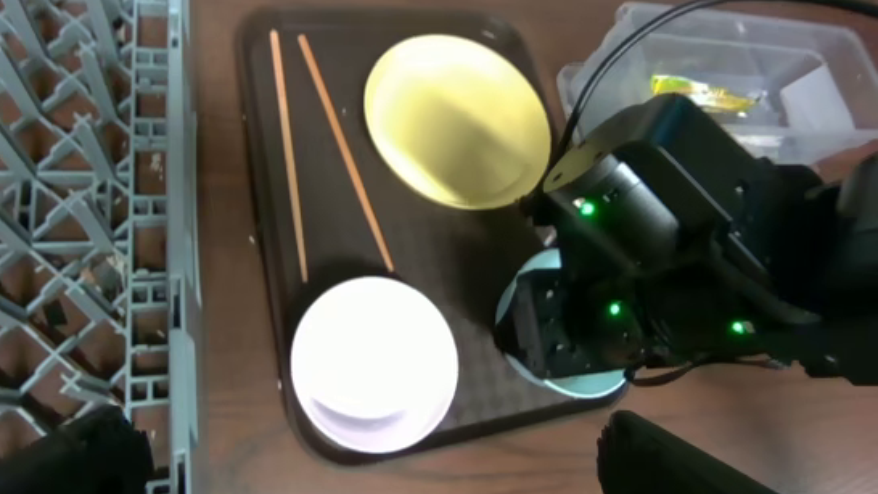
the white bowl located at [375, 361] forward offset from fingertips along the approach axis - 25.5 centimetres
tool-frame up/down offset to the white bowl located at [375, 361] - 18.2 centimetres down
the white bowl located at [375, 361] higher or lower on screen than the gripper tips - higher
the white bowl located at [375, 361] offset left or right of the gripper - 0.6 centimetres to the right
